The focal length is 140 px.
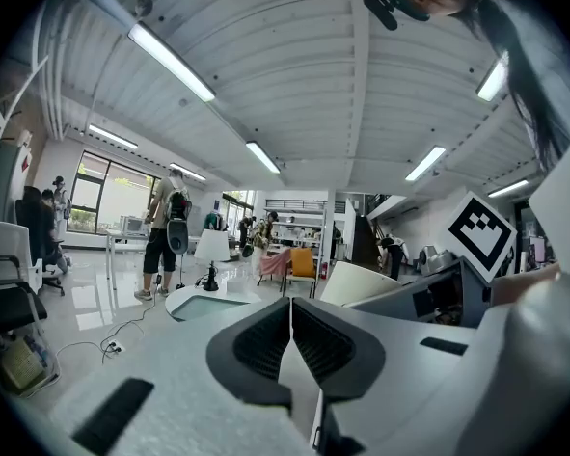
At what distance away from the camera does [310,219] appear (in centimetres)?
418.8

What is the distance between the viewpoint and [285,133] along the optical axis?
2.36m

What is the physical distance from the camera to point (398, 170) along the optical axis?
108.74 inches

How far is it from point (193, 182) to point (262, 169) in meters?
2.74

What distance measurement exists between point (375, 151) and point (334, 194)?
179.1 cm

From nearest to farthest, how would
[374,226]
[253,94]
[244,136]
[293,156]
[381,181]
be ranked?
[253,94], [244,136], [293,156], [381,181], [374,226]

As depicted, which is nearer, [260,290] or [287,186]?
[260,290]

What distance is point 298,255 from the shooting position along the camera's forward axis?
231.5cm

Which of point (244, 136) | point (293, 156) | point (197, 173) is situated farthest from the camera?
point (197, 173)

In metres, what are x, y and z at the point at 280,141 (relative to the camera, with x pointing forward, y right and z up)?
(2.599, -0.102, 1.692)

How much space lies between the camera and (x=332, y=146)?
2529 millimetres

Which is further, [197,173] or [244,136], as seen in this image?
[197,173]

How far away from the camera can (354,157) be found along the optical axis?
256.5 centimetres

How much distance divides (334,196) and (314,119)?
97.47 inches

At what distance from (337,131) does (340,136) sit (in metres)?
0.14

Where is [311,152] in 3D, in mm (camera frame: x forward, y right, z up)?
(2879, 547, 1606)

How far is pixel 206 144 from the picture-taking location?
2766mm

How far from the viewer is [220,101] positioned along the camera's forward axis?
164.7 cm

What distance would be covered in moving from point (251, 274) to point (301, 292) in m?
1.40

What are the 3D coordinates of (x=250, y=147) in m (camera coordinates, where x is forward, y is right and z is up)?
(2.310, -0.606, 1.401)

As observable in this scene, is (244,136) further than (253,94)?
Yes

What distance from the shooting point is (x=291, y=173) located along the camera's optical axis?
153.94 inches

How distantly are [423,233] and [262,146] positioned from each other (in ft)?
18.05
